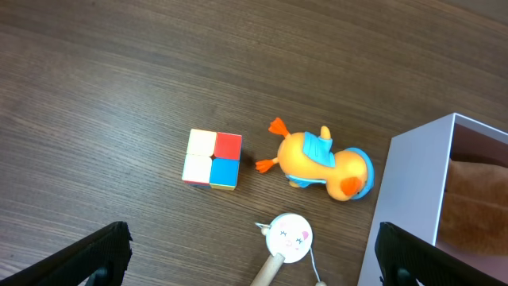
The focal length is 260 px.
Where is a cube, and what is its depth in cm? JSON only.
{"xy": [225, 166], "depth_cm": 23.8}
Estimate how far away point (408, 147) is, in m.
0.281
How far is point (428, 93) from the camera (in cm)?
34.5
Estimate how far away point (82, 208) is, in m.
0.260
